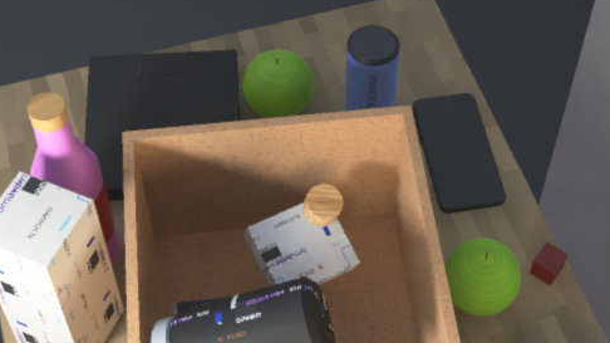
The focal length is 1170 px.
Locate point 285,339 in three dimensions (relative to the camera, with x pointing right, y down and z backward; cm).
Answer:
(-1.5, 12.9, -91.2)

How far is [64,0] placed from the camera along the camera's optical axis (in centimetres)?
252.6

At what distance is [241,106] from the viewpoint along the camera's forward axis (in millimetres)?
1287

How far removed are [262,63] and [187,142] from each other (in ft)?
0.654

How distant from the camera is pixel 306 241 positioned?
1.083 metres

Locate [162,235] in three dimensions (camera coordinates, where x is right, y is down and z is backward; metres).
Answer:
(-0.141, 0.063, -1.187)

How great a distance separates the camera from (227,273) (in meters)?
1.165

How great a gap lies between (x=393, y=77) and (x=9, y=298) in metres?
0.423

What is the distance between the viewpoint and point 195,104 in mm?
1261

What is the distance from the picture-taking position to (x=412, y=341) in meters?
1.121

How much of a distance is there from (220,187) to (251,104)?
14.7cm

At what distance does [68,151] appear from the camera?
3.382 feet

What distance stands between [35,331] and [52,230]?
0.481 ft

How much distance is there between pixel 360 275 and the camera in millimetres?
1162
